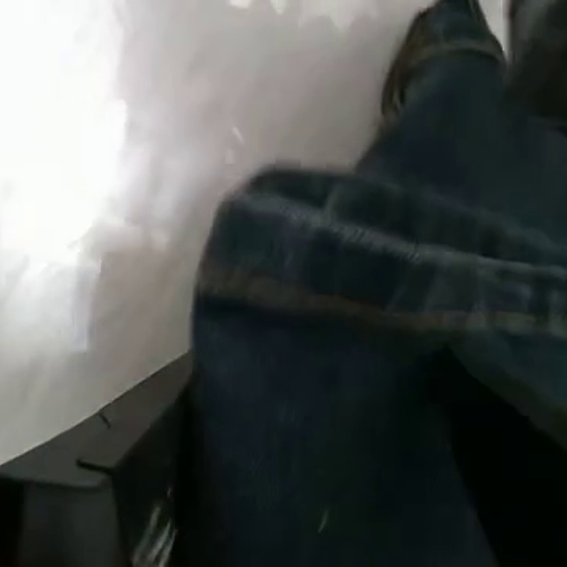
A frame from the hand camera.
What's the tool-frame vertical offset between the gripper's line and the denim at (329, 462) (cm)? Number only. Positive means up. -1.2
